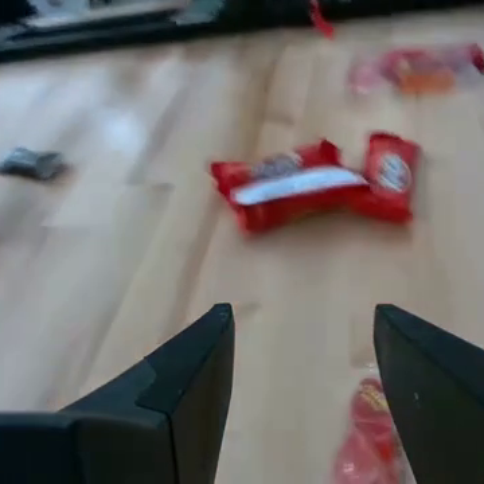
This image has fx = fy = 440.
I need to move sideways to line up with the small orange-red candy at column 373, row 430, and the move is 1.3 inches to the right.
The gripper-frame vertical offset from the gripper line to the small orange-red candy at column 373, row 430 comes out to 2.9 inches down.
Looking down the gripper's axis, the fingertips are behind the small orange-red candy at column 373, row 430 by 1.7 inches.
